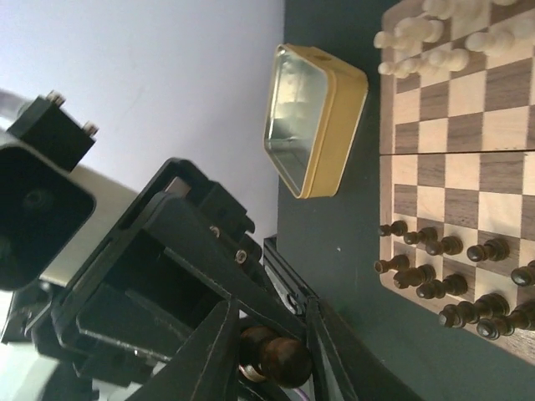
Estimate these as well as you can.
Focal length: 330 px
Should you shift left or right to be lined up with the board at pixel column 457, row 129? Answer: Should be right.
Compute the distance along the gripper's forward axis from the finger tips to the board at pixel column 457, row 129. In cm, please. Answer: Something like 18.7 cm.
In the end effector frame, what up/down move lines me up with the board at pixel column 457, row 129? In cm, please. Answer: 1.0 cm up relative to the gripper axis.
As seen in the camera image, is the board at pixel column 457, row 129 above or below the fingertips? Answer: The board at pixel column 457, row 129 appears above the fingertips in the camera image.
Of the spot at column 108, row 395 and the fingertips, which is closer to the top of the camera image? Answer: The fingertips are closer to the top edge than the spot at column 108, row 395.
